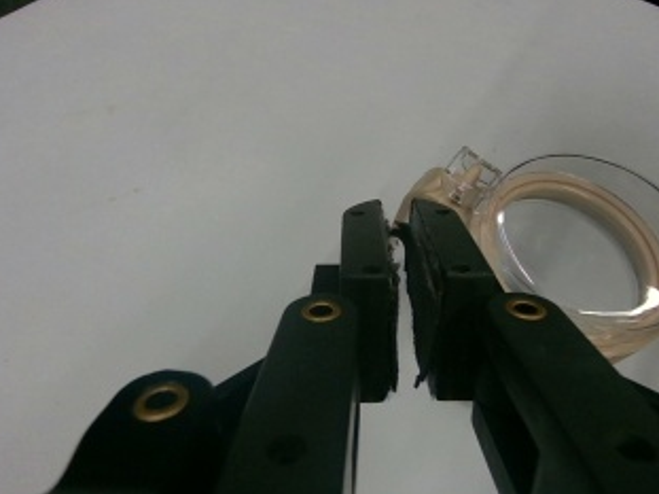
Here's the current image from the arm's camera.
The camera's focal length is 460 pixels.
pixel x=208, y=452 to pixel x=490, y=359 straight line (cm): 4.4
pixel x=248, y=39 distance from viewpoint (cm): 36.3
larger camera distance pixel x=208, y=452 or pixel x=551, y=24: pixel x=551, y=24
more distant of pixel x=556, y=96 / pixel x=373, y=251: pixel x=556, y=96
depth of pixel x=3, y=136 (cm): 29.3
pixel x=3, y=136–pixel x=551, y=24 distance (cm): 44.3
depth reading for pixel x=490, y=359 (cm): 7.3
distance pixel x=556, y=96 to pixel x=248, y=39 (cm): 24.9
